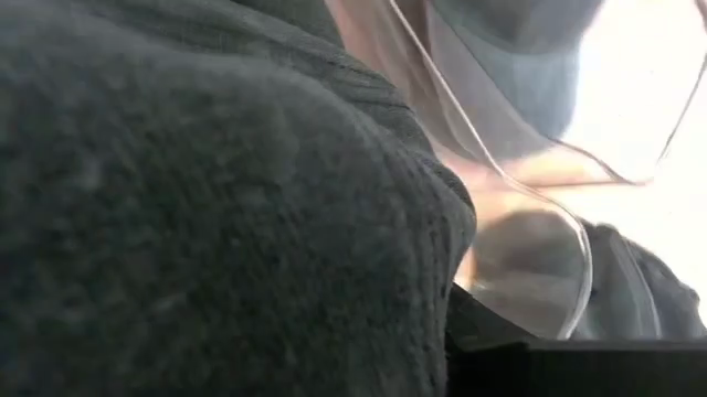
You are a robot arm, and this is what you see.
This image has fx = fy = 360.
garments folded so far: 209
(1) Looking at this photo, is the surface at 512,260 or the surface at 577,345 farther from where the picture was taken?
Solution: The surface at 512,260
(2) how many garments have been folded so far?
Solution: 209 garments have been folded so far.
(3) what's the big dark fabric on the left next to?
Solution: a thin pale cord and some blurry grey stuff
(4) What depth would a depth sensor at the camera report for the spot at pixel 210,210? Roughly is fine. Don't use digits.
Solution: Five centimetres
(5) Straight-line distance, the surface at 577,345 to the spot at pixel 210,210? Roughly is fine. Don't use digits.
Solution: Five centimetres
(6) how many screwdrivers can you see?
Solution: none
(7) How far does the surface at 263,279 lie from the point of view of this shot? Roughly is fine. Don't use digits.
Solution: Five centimetres
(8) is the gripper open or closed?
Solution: can't tell from this view
